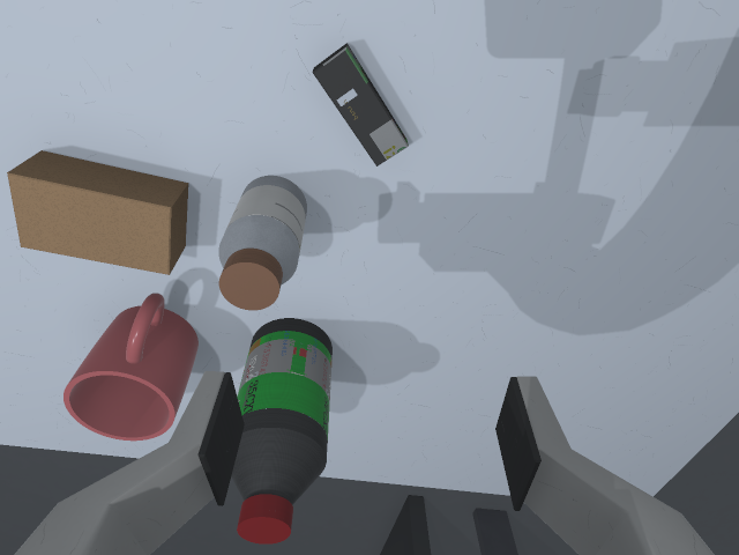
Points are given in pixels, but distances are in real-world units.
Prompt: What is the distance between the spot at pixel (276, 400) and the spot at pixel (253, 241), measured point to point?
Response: 11.2 cm

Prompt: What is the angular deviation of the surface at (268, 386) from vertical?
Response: 0 degrees

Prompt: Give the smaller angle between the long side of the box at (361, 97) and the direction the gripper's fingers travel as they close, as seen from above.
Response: 56 degrees

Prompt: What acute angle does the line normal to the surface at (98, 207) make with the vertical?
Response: 0 degrees

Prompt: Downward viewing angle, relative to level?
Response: 55 degrees

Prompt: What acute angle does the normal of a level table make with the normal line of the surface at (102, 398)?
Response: 89 degrees

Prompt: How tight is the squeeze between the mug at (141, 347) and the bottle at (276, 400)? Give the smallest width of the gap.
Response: 3.9 cm

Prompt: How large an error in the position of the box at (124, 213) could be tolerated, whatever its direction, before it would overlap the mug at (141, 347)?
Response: 2.1 cm

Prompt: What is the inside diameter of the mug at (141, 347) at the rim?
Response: 6.3 cm

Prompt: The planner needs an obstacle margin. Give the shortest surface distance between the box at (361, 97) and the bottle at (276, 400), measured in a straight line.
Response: 14.1 cm

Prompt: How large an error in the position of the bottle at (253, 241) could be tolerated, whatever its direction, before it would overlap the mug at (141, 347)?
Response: 7.0 cm

